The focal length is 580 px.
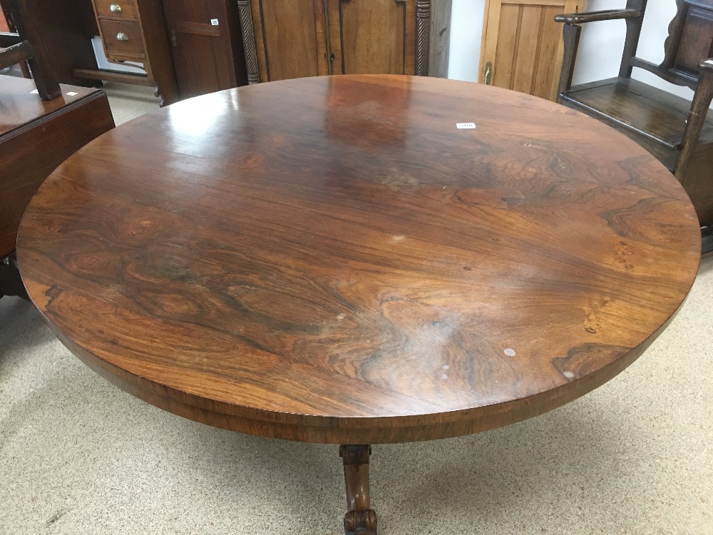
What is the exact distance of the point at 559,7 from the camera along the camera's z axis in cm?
227

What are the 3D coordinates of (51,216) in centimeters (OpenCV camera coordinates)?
(-54, -9, 101)

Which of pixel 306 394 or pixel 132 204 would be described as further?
pixel 132 204

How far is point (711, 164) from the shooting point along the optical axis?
1698mm

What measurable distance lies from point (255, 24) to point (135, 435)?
6.41 ft

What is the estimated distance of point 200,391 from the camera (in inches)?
26.7

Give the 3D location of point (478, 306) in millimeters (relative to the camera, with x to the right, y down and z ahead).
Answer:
(168, 54, 795)

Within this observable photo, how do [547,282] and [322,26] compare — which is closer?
[547,282]

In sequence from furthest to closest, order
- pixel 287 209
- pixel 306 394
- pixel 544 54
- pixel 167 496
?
1. pixel 544 54
2. pixel 167 496
3. pixel 287 209
4. pixel 306 394

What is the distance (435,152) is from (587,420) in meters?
0.75

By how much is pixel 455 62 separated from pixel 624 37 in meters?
0.81

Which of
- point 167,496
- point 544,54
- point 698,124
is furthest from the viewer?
point 544,54

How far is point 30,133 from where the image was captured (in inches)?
60.9

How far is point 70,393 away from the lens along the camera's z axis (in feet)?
4.93

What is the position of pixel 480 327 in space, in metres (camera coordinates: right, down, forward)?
(0.16, 0.08, 0.76)

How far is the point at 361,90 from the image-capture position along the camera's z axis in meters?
1.53

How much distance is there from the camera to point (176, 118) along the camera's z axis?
54.2 inches

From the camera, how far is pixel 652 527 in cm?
116

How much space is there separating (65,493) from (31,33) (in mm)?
1214

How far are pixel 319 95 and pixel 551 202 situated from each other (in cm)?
74

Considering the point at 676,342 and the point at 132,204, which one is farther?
the point at 676,342

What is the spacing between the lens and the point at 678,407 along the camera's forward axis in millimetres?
1418

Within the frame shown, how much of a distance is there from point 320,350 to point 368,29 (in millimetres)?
2047
